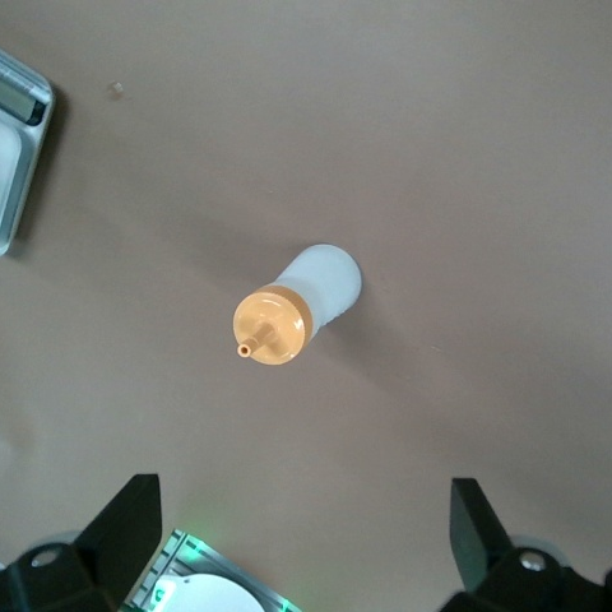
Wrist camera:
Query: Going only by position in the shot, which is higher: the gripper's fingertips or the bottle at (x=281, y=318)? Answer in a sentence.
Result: In the shot, the bottle at (x=281, y=318) appears higher than the gripper's fingertips.
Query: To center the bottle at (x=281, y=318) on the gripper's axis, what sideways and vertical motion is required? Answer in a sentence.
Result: Move 1.1 in to the left and 1.3 in up.
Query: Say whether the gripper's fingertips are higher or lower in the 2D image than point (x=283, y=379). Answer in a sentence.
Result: The gripper's fingertips are lower in the 2D image.
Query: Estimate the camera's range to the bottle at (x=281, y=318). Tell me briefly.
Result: 13.1 in, roughly.
